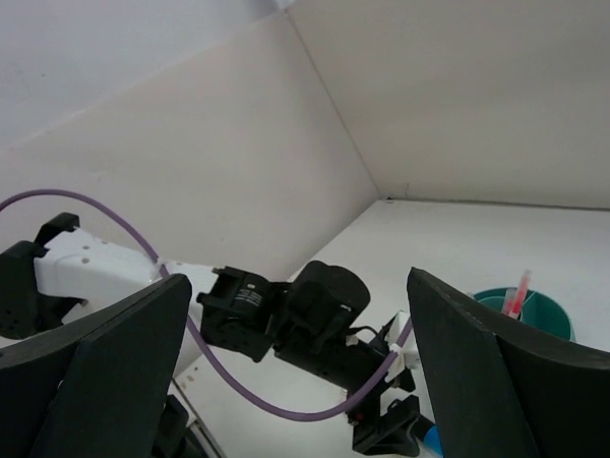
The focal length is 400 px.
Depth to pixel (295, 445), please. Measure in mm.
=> Around 575 millimetres.
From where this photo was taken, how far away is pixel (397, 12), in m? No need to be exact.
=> Around 0.77 metres.
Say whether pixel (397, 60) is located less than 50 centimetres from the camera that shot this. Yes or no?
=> No.
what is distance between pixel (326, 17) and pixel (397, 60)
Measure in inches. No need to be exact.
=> Around 8 inches.
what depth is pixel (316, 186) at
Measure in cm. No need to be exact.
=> Around 107 centimetres.
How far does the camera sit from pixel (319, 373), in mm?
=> Around 403 millimetres.
